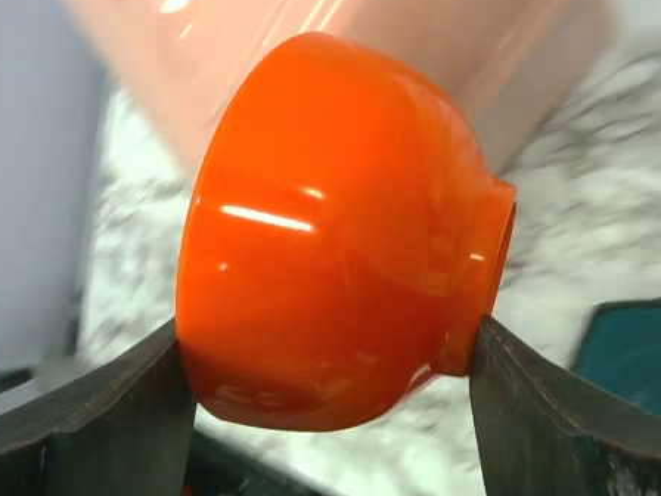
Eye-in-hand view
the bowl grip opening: 0.070 meters
